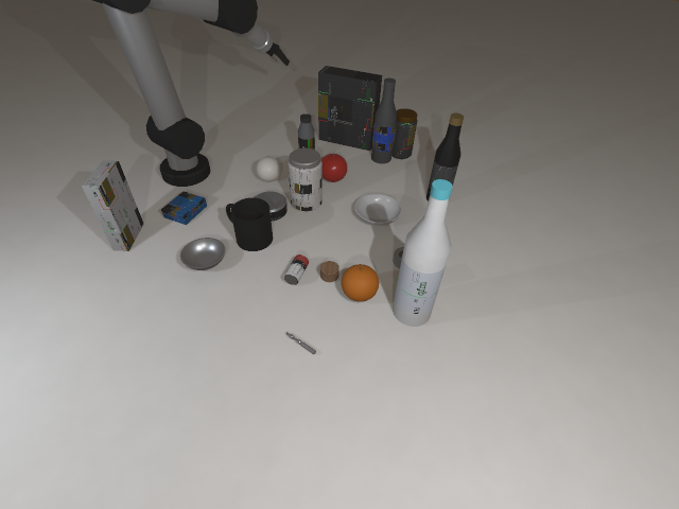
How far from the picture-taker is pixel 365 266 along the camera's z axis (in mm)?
804

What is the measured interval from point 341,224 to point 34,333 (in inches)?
25.80

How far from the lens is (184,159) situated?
1065 millimetres

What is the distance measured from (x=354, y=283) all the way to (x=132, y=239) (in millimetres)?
526

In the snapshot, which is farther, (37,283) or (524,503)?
(37,283)

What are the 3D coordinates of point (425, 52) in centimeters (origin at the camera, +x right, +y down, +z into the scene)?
(40.3, -94.2, 190.2)

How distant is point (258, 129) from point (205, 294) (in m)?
0.696

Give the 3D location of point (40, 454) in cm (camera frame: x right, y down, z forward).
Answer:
(-44.1, 29.6, 60.3)

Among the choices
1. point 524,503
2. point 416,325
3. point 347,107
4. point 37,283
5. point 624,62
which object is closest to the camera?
point 524,503

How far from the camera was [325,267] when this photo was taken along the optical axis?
0.855 metres

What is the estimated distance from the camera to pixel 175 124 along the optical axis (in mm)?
990

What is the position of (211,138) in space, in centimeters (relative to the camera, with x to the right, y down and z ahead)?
(-40.1, -36.4, 128.0)

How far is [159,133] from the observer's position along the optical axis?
1.007 metres

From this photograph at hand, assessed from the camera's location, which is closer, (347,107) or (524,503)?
(524,503)

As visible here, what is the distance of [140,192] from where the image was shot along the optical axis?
106.9 cm

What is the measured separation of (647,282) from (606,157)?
21.43 inches

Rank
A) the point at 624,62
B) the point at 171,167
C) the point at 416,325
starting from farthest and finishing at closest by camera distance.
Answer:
the point at 624,62, the point at 171,167, the point at 416,325

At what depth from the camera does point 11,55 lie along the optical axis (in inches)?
68.08

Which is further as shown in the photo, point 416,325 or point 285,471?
point 416,325

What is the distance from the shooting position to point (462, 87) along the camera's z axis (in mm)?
1621

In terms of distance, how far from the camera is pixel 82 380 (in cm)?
68.9

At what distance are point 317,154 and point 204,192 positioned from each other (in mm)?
333

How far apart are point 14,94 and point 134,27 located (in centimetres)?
99.0
